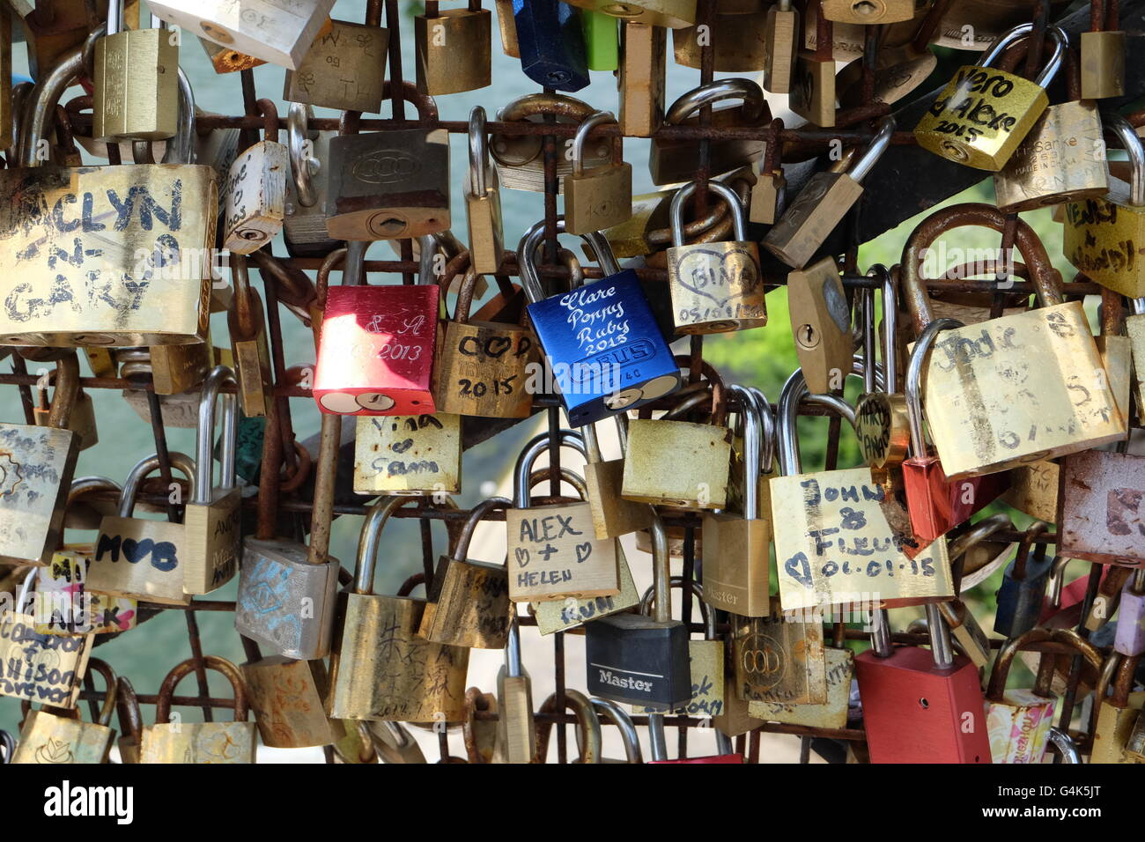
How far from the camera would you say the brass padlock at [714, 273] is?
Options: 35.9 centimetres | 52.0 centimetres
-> 52.0 centimetres
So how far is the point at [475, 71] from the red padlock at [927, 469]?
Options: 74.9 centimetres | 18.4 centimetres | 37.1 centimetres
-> 18.4 centimetres
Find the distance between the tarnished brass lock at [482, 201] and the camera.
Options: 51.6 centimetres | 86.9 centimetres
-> 51.6 centimetres
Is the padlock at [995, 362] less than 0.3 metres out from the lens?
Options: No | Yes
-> No
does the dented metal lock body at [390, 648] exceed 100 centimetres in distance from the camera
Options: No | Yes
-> No
